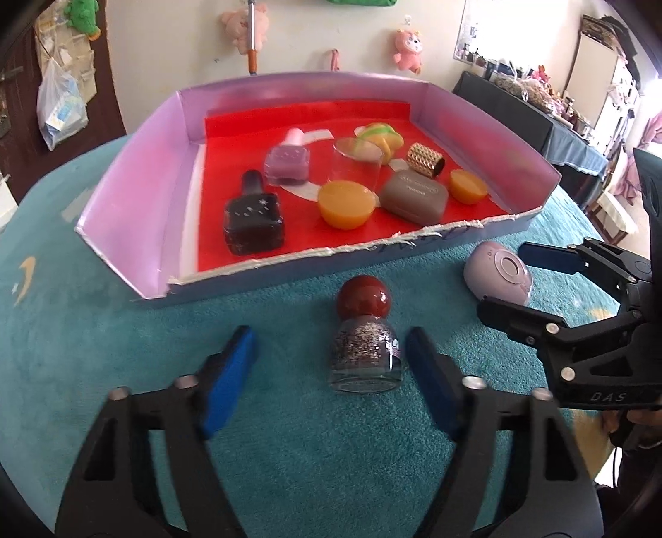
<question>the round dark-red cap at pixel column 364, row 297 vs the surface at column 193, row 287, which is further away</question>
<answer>The round dark-red cap at pixel column 364, row 297.</answer>
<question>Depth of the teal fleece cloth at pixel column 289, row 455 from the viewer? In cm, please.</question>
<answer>Around 8.7 cm.</answer>
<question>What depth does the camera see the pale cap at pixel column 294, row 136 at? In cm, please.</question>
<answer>Around 21.2 cm.</answer>
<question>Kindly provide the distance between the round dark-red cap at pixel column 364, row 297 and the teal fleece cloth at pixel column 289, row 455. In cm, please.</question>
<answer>Around 8.2 cm.</answer>
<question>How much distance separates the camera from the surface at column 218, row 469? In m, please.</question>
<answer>Around 0.077 m.</answer>
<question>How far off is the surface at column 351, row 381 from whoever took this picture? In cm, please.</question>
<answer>Around 9.6 cm.</answer>
